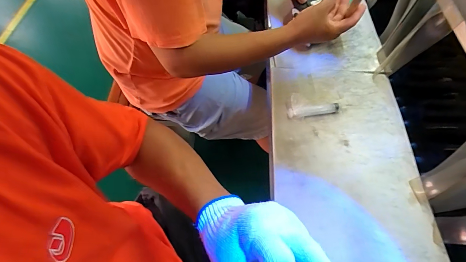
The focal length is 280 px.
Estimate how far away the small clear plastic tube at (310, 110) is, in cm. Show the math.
Endpoints: (287, 113), (339, 108)
Actual span ~ 11.7 cm
Apparent span = sqrt((339 - 287)**2 + (113 - 108)**2) = 52 px
Distance from the camera = focal length * actual span / apparent span = 280 * 11.7 / 52 = 63.0 cm
